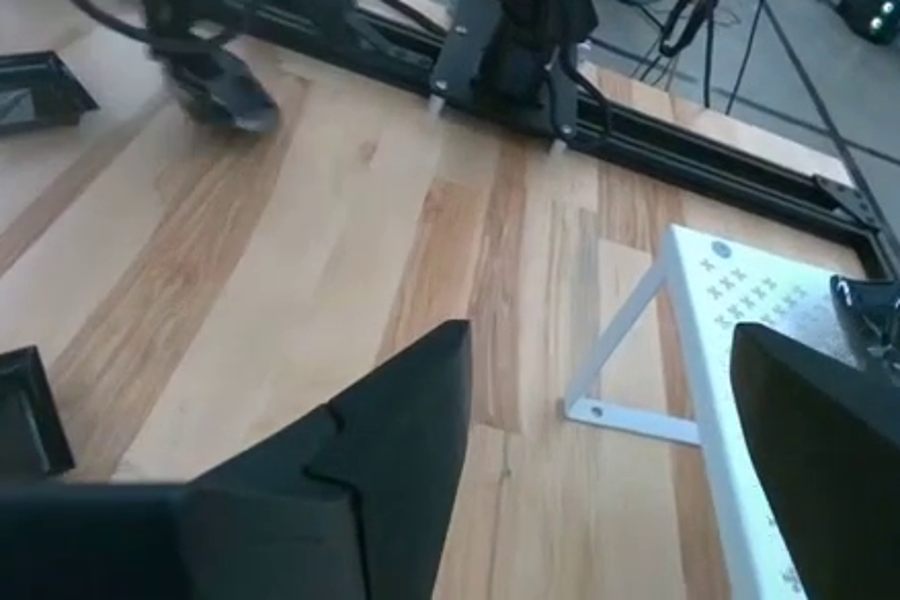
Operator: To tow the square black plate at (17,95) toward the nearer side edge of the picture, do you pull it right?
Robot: no
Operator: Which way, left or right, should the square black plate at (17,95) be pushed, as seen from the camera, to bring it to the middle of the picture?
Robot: right
